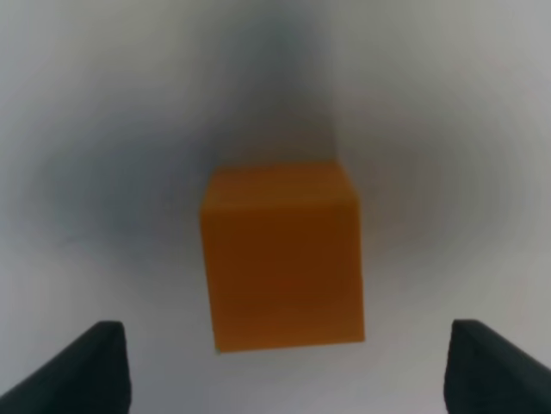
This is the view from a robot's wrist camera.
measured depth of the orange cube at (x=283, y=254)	13.8 centimetres
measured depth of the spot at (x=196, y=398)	21.0 centimetres
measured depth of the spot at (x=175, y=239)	18.9 centimetres
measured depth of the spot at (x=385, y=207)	18.4 centimetres
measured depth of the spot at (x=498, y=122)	17.5 centimetres
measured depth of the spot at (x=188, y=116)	17.6 centimetres
